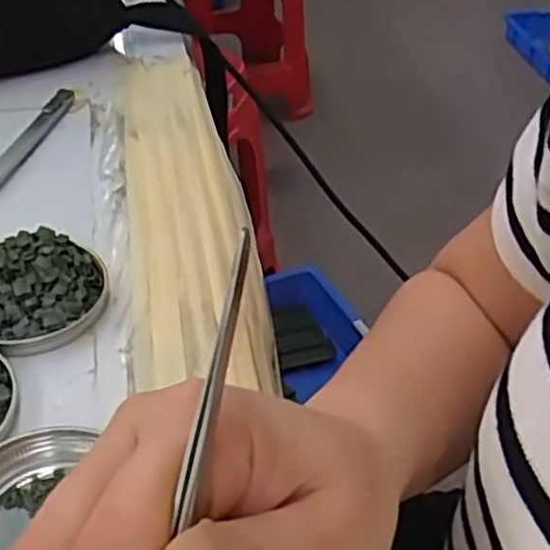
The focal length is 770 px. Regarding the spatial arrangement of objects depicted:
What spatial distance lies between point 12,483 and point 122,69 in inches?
14.50

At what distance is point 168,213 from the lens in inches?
16.99

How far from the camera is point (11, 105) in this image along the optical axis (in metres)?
0.53

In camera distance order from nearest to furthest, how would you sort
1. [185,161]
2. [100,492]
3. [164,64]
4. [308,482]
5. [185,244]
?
[100,492], [308,482], [185,244], [185,161], [164,64]

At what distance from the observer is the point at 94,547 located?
0.465 ft

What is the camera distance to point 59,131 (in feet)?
1.67

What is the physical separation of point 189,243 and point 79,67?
0.766 ft

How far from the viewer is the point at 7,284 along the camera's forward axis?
1.230 ft

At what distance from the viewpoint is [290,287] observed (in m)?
1.32

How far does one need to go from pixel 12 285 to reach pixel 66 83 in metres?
0.23

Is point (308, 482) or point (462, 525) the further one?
point (462, 525)

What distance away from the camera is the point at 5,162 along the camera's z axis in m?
0.47

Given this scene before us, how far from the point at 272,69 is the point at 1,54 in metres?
1.65

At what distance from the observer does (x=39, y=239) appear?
0.39 metres

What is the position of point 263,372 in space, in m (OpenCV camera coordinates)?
(-0.006, 0.049, 0.382)

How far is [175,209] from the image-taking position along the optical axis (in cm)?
43.5

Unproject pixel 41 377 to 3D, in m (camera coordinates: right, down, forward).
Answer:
(-0.104, 0.046, 0.338)

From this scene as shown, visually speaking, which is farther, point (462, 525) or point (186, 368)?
point (186, 368)

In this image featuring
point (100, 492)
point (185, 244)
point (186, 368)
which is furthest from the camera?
point (185, 244)

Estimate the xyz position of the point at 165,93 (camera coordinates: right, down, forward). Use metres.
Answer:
(-0.076, -0.125, 0.541)

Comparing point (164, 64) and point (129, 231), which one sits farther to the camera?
point (164, 64)

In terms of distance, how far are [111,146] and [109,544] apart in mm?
386

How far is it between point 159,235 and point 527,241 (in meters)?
0.19
